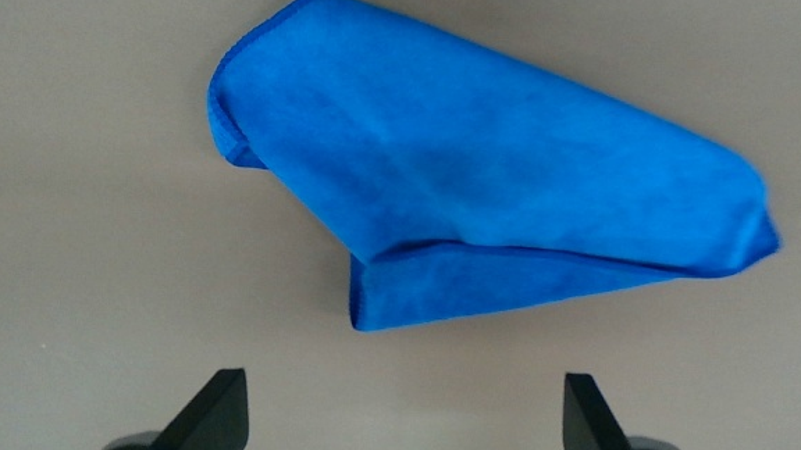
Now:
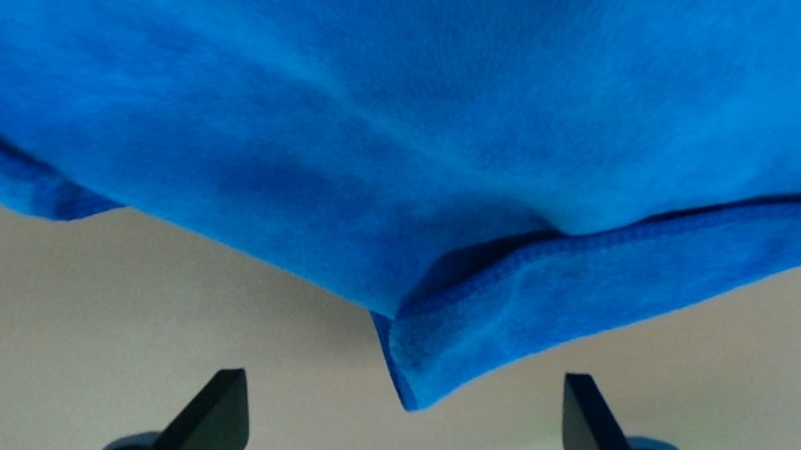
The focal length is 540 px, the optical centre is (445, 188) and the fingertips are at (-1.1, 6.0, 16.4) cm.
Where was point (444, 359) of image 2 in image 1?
[386, 296]
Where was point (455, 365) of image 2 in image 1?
[391, 307]
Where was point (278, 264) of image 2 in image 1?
[322, 216]
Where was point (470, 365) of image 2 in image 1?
[398, 313]
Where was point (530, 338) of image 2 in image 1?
[435, 307]
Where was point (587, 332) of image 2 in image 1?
[466, 312]
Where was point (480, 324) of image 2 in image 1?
[410, 283]
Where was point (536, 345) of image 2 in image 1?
[437, 313]
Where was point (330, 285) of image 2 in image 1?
[343, 236]
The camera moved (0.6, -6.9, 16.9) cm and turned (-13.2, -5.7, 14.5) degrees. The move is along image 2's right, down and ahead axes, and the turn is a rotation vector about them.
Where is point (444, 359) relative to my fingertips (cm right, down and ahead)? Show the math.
Same point in image 1: (386, 296)
Lens distortion: small
With the camera's turn undone = (386, 296) rotated by (13.2, 5.7, -14.5) degrees = (453, 175)
Parallax in y = 175 - 359 = -184 px
Pixels from centre = 175 - 188 = -13 px
Depth = (focal length * move down - pixels from centre * move ahead) / parallax = (540 * (-6.9) - (-13) * 16.9) / (-184) = (-3726 - (-219.7)) / (-184) = -3506.3 / (-184) = 19.1 cm
Right of the camera = (x - centre x) * depth / focal length = (444 - 445) * 19.1 / 540 = 0.0 cm
Down from the camera = (y - centre y) * depth / focal length = (359 - 188) * 19.1 / 540 = 6.0 cm
From the fingertips = (right, down, depth) - fingertips = (0.0, 6.0, 19.1) - (-1.1, 6.0, 16.4) = (1.1, 0.0, 2.7) cm
Is that point where the fingertips would close? no
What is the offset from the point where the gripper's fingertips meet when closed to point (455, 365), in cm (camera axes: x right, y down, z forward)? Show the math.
Same point in image 1: (391, 307)
Lens distortion: small
With the camera's turn undone = (391, 307) rotated by (13.2, 5.7, -14.5) degrees = (460, 184)
Parallax in y = 184 - 365 = -181 px
Pixels from centre = 184 - 188 = -4 px
Depth = (focal length * move down - pixels from centre * move ahead) / parallax = (540 * (-6.9) - (-4) * 16.9) / (-181) = (-3726 - (-67.6)) / (-181) = -3658.4 / (-181) = 20.2 cm
Right of the camera = (x - centre x) * depth / focal length = (455 - 445) * 20.2 / 540 = 0.4 cm
Down from the camera = (y - centre y) * depth / focal length = (365 - 188) * 20.2 / 540 = 6.6 cm
From the fingertips = (right, down, depth) - fingertips = (0.4, 6.6, 20.2) - (-1.1, 6.0, 16.4) = (1.5, 0.6, 3.8) cm
Is that point where the fingertips would close? no
